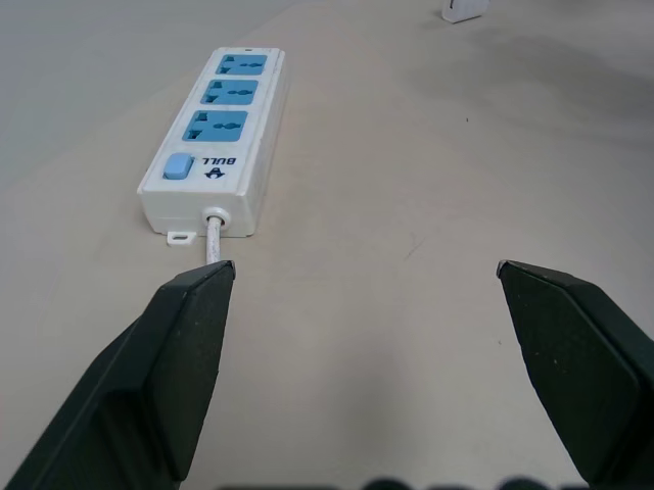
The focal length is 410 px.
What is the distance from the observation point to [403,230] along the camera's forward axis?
22.8cm

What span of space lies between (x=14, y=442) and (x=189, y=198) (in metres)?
0.126

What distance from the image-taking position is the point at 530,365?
0.088 meters

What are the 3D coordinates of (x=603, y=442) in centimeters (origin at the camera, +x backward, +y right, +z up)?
(-6.5, 4.5, -3.2)

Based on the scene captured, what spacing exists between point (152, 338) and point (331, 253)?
0.156m

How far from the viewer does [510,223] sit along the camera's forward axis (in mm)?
231

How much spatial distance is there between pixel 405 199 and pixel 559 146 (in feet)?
0.412

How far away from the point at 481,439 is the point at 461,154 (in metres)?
0.186

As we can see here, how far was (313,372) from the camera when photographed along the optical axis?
6.79 inches

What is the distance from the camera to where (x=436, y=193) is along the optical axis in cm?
24.8

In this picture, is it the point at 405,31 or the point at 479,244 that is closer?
the point at 479,244

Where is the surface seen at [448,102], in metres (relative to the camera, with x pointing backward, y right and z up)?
(-0.316, 0.095, 0.114)

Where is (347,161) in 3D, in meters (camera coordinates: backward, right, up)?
(-0.268, 0.014, 0.056)

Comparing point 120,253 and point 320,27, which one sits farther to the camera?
point 320,27

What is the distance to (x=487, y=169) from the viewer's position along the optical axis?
26.3 cm

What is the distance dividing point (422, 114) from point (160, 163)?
0.192m

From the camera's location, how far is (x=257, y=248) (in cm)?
22.0

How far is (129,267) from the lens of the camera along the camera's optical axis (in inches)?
8.36

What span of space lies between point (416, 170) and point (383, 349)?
0.426 ft

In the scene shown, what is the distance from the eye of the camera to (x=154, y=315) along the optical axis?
0.069 m

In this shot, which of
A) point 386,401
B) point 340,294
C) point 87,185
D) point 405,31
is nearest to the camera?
point 386,401

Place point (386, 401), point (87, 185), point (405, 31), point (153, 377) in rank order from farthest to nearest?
point (405, 31) → point (87, 185) → point (386, 401) → point (153, 377)

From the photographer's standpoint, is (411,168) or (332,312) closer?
(332,312)
